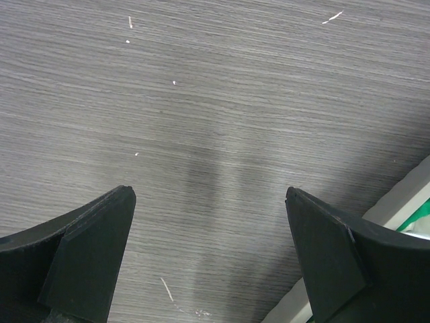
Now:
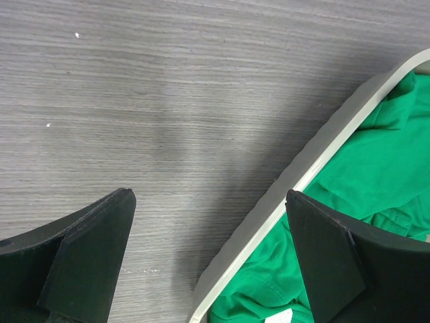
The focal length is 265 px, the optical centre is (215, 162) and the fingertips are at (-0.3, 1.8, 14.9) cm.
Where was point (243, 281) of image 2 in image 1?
out of view
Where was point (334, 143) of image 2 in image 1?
[417, 197]
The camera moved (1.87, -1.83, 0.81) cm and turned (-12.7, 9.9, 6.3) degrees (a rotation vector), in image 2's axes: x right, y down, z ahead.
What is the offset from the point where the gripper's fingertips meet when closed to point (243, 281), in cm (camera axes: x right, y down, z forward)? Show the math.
In image 1: out of view, so can't triangulate
Depth ≈ 25.2 cm
Right of the camera = (x - centre x) × depth / focal length = (243 - 215) × 25.2 / 265 = 2.7 cm
Down from the camera = (y - centre y) × depth / focal length = (281 - 162) × 25.2 / 265 = 11.3 cm
From the fingertips = (right, down, depth) - fingertips = (2.7, 11.3, 25.2) - (-0.3, 1.8, 14.9) = (3.0, 9.5, 10.3) cm
Between the fingers? no
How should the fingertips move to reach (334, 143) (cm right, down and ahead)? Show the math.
In image 1: (417, 197)
Lens distortion: small
Corrected for the turn = (417, 197) rotated by (12.7, -9.9, -6.3) degrees = (352, 120)
Shift in y = 120 - 143 = -23 px
Pixels from centre = 120 - 162 = -42 px
Depth = (focal length × move down - pixels from centre × move ahead) / shift = (265 × (-1.83) - (-42) × 0.81) / (-23) = (-484.95 - (-34.02)) / (-23) = -450.93 / (-23) = 19.6 cm
Right of the camera = (x - centre x) × depth / focal length = (334 - 215) × 19.6 / 265 = 8.8 cm
Down from the camera = (y - centre y) × depth / focal length = (143 - 162) × 19.6 / 265 = -1.4 cm
From the fingertips = (right, down, depth) - fingertips = (8.8, -1.4, 19.6) - (-0.3, 1.8, 14.9) = (9.1, -3.2, 4.7) cm
Between the fingers? no
